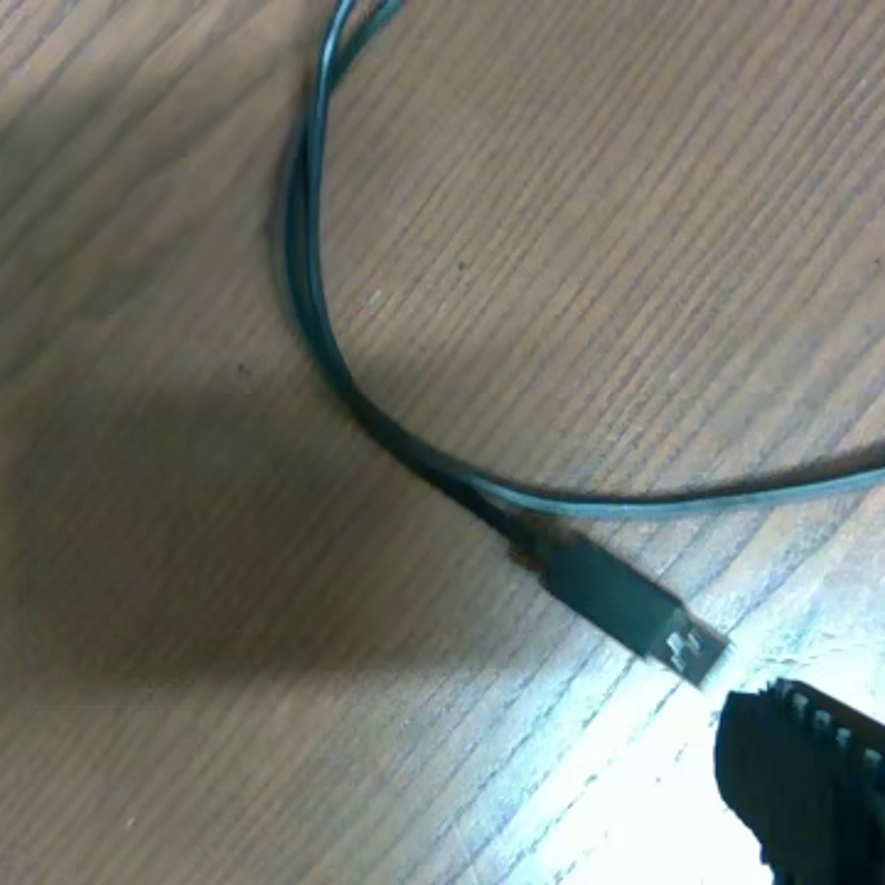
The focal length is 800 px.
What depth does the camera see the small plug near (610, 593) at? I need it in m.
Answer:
It's about 0.189m away.
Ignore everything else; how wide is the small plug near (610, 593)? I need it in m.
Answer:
I'd say 0.016m.
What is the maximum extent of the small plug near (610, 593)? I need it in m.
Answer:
Probably 0.048m.
